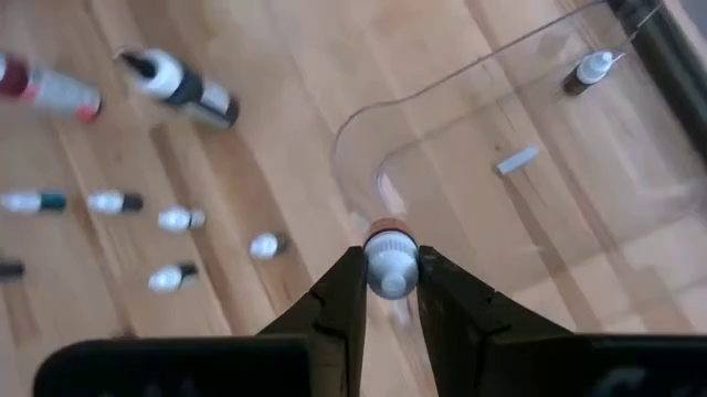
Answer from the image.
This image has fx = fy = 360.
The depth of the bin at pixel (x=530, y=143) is 288mm.
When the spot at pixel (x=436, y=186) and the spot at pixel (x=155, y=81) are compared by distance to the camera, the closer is the spot at pixel (x=155, y=81).
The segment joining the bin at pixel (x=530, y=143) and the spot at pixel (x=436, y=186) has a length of 82mm.
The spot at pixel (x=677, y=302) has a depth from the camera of 267mm.
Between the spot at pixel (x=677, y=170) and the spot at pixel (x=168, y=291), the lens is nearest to the spot at pixel (x=677, y=170).
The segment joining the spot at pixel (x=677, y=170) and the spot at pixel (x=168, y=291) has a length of 437mm.
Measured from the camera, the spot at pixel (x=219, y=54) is 332mm away.
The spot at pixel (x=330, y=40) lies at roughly 317mm from the camera.
